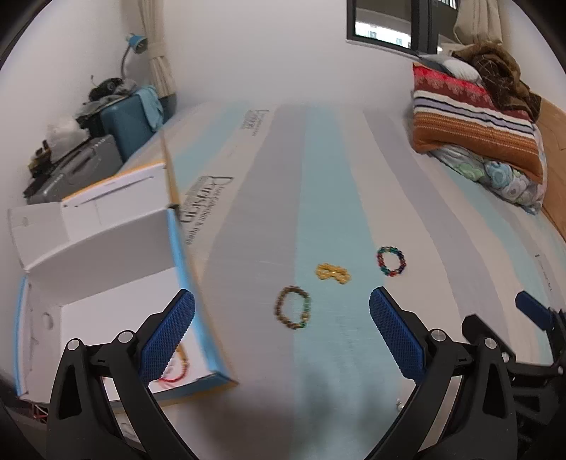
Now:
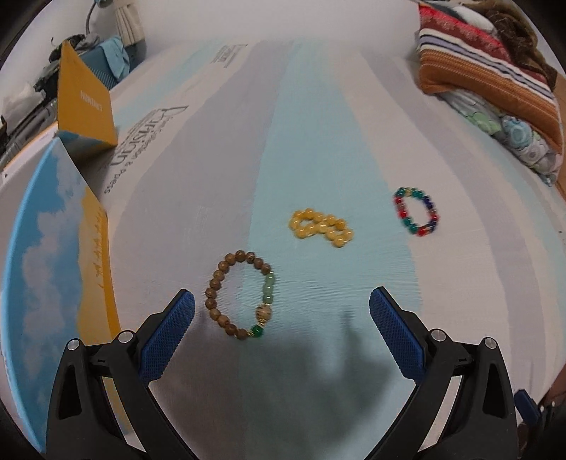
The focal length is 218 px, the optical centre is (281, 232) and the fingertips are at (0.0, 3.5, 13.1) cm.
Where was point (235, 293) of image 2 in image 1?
[290, 307]
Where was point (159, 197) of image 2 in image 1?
[233, 252]
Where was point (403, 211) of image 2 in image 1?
[382, 261]
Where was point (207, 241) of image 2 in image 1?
[272, 280]
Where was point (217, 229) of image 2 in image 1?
[276, 274]
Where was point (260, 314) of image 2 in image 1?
[303, 315]
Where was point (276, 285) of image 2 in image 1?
[310, 303]
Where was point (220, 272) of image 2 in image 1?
[281, 296]
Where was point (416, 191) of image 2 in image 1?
[392, 248]
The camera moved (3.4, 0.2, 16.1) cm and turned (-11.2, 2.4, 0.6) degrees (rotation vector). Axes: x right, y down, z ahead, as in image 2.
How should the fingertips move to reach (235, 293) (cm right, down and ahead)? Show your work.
Same point in image 1: (290, 307)
Lens distortion: small
Without the rotation = (290, 307) rotated by (11.2, -2.4, -0.6) degrees = (281, 262)
Shift in x = 281 - 235 = 46 px
Pixels from centre = 281 - 281 = 0 px
Depth = (focal length * move right - pixels from centre * move ahead) / shift = (218 * 3.4 - 0 * 16.1) / 46 = (741.2 - 0) / 46 = 741.2 / 46 = 16.1 cm
Right of the camera ≈ -3.5 cm
Down from the camera ≈ 4.7 cm
From the fingertips = (right, down, depth) - fingertips = (-3.5, 4.7, 16.1) - (0.0, 3.5, 13.1) = (-3.5, 1.2, 3.0) cm
Would closing now pinch that exact spot? no
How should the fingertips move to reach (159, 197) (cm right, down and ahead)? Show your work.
Same point in image 1: (233, 252)
Lens distortion: too large to triangulate
Estimated depth ≈ 21.0 cm
Right of the camera ≈ -13.3 cm
Down from the camera ≈ -3.9 cm
From the fingertips = (right, down, depth) - fingertips = (-13.3, -3.9, 21.0) - (0.0, 3.5, 13.1) = (-13.3, -7.4, 7.9) cm
Would closing now pinch that exact spot? no
